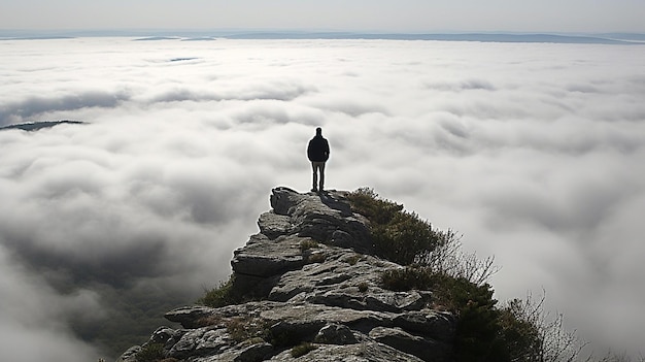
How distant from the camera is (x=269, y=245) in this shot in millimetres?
20453

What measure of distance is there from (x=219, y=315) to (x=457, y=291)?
275 inches

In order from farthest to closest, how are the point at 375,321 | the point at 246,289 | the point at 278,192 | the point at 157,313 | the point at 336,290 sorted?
the point at 157,313 → the point at 278,192 → the point at 246,289 → the point at 336,290 → the point at 375,321

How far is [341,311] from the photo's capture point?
12.7m

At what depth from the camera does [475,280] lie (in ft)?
70.7

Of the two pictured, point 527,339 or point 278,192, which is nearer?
point 527,339

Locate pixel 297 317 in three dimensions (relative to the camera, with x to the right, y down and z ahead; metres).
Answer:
(-0.67, 3.61, 12.59)

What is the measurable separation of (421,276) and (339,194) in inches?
525

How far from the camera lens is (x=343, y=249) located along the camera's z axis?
1905 cm

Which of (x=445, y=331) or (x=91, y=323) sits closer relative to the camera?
(x=445, y=331)

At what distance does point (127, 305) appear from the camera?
2958 inches

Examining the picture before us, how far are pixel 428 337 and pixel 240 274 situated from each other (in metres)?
8.92

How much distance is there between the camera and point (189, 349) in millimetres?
12453

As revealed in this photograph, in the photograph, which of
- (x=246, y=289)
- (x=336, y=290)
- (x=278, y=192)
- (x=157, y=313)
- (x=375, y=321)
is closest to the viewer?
(x=375, y=321)

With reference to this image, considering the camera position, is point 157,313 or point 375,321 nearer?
point 375,321

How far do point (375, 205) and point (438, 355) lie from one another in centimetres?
1471

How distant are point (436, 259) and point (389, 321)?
34.8ft

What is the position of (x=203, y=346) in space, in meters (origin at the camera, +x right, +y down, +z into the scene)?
(-3.09, 4.28, 12.30)

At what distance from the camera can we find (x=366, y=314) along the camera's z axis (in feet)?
40.0

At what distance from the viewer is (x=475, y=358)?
38.6 feet

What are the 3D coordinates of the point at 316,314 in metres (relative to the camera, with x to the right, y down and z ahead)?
(-0.15, 3.55, 12.66)

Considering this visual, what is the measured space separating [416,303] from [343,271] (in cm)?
349

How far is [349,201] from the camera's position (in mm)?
26406
